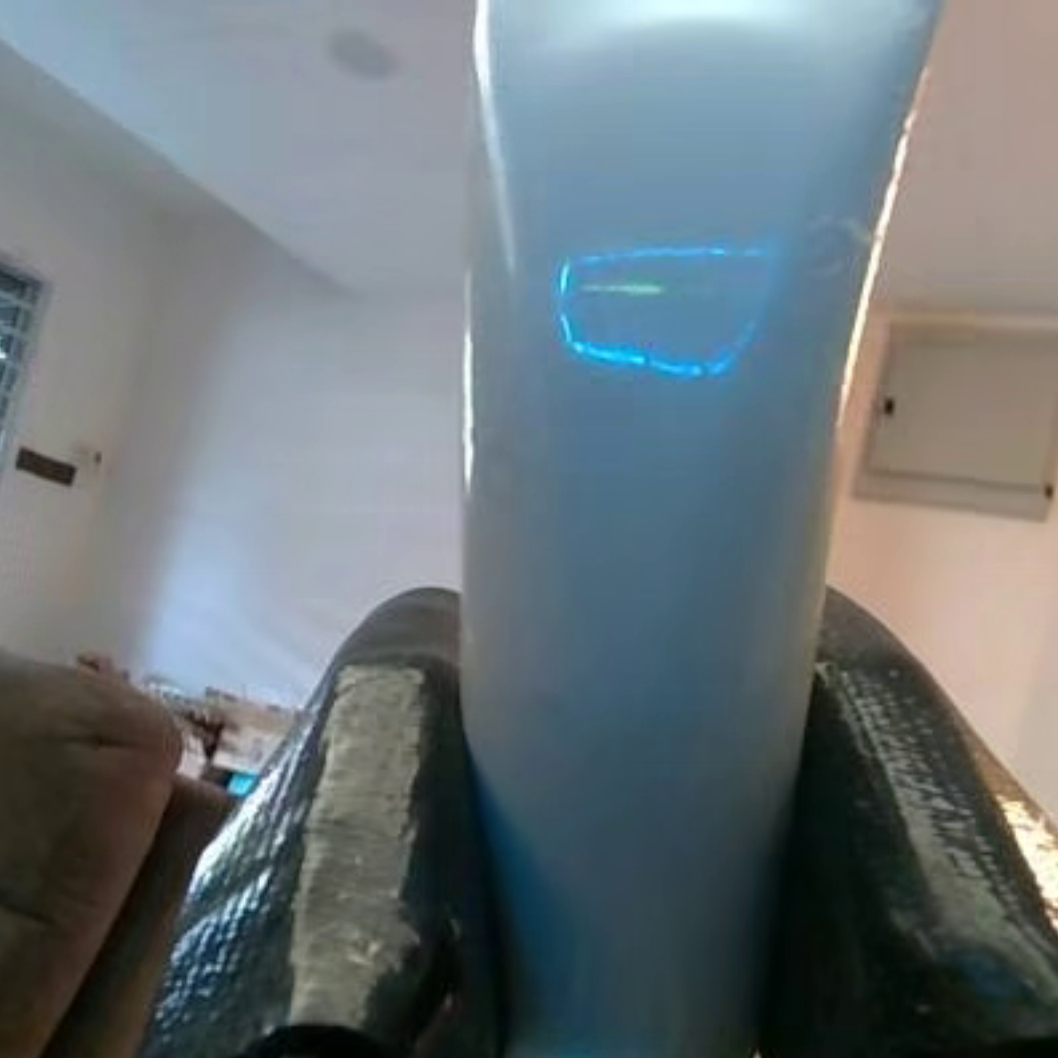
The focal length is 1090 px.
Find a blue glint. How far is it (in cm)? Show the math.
Pixel: (714, 300)
Endpoints: (557, 312), (762, 312)
Span in the image = 762 - 557 = 205 px
Actual span ≈ 1.2 cm
Depth = focal length * actual span / span in the image = 1090 * 1.2 / 205 = 6.4 cm
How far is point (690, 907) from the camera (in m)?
0.066
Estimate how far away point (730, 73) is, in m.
0.062
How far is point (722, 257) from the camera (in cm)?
6.1
